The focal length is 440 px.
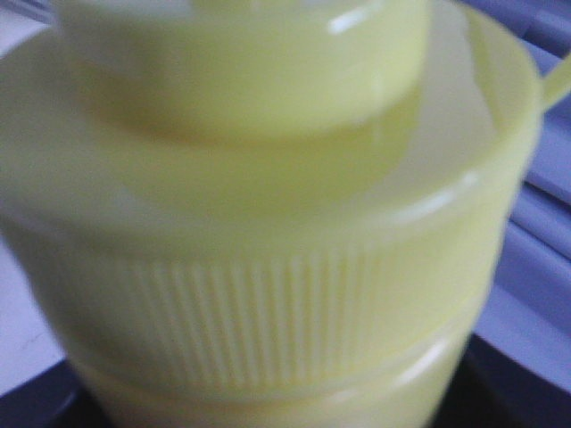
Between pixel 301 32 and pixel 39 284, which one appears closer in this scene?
pixel 39 284

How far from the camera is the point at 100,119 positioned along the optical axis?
15.1 cm

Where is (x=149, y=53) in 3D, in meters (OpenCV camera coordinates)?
(-0.047, -0.053, 0.156)

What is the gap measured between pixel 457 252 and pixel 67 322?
0.347ft

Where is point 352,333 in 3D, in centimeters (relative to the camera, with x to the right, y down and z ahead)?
(1.2, 2.3, 7.8)

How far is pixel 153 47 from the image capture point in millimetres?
157

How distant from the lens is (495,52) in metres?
0.234

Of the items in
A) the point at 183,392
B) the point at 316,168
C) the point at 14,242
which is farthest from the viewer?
the point at 316,168

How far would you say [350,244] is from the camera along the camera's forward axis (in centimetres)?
11.4

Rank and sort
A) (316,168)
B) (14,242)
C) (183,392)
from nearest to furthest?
1. (183,392)
2. (14,242)
3. (316,168)

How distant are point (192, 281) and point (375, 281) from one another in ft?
0.153

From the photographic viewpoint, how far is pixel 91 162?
132 millimetres

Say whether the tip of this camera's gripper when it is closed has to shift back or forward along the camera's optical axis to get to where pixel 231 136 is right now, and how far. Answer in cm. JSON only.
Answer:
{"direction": "forward", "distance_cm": 2.0}

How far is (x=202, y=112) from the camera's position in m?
0.142

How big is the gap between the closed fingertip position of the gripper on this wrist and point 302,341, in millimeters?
23

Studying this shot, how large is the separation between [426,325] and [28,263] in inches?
4.06

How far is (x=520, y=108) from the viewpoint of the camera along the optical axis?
16.2cm

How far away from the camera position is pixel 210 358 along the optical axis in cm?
7.4

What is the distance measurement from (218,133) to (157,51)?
0.154 feet

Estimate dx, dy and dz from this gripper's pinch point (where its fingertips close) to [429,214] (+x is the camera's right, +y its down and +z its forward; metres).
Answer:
(0.043, -0.029, 0.022)

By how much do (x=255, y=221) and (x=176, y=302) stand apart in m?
0.027

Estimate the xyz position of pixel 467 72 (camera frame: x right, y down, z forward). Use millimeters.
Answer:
(84, -60, 201)

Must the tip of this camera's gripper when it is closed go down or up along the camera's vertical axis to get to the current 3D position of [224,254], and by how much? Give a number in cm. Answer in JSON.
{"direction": "up", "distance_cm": 1.9}

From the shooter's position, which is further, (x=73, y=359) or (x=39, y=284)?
(x=39, y=284)

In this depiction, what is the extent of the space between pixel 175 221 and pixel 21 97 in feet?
0.287

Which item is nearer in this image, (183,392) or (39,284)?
(183,392)

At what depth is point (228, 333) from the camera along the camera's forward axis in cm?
7.5
